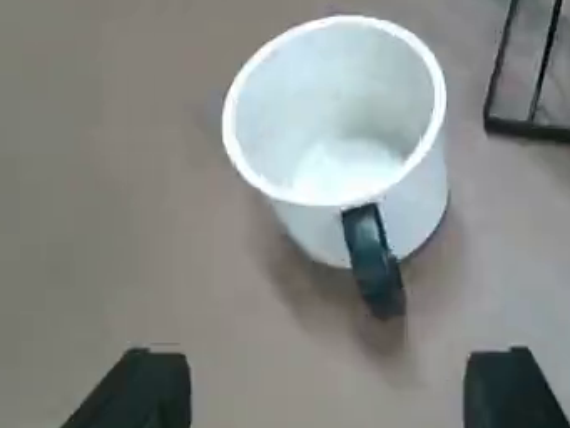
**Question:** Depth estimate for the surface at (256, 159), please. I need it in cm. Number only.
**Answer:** 29.8

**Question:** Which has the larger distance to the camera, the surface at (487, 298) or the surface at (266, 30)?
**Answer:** surface at (266, 30)

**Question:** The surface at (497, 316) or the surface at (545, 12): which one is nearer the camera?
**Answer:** surface at (497, 316)

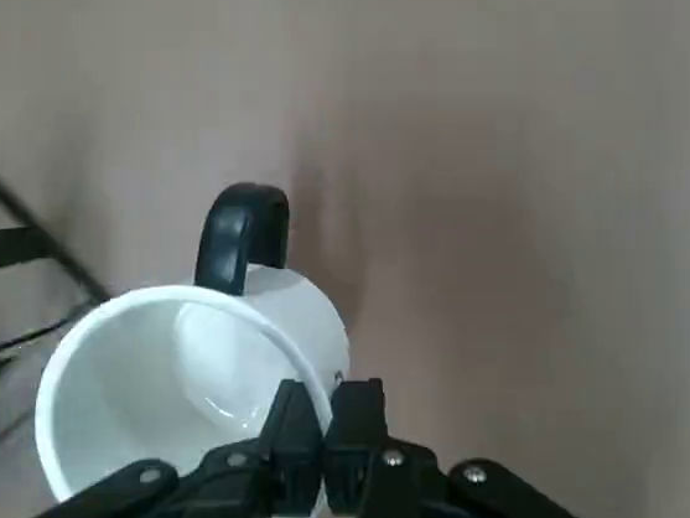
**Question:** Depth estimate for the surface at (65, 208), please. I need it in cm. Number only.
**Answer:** 26.2

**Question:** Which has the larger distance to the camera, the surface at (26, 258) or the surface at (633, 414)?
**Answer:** surface at (633, 414)

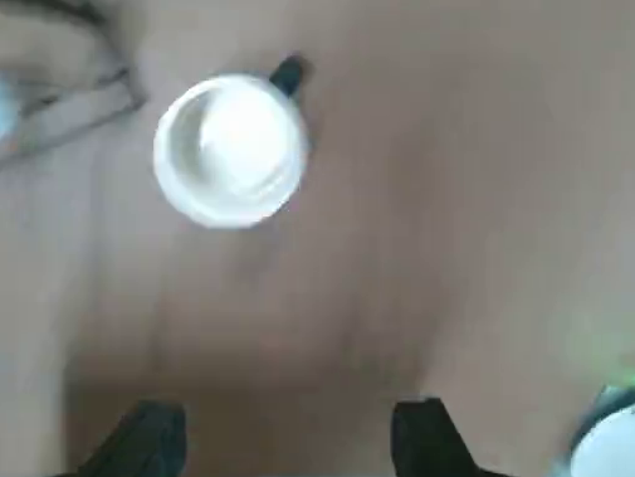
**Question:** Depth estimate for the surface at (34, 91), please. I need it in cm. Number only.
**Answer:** 37.1

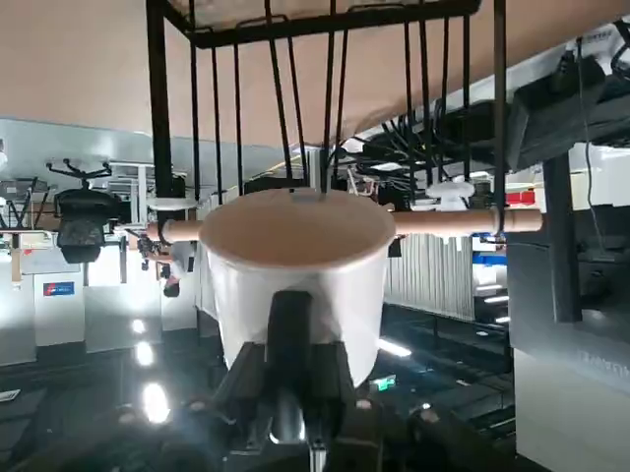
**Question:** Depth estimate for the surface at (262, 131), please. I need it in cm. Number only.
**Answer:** 62.6

